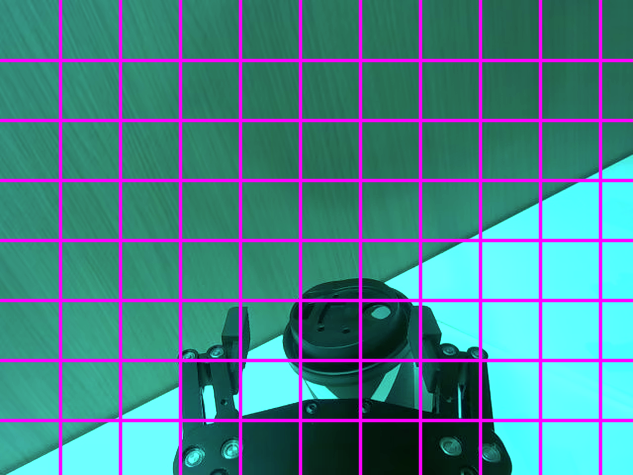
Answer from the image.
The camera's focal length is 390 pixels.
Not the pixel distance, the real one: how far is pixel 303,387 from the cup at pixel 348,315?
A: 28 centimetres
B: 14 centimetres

B

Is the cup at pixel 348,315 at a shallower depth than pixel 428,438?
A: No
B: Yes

A

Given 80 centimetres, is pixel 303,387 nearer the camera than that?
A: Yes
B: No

A

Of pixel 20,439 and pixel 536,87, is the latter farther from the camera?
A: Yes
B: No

A

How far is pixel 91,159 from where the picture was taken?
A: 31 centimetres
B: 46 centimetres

A

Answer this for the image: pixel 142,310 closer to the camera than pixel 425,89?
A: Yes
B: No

A

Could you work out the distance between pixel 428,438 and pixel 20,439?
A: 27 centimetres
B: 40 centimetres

B

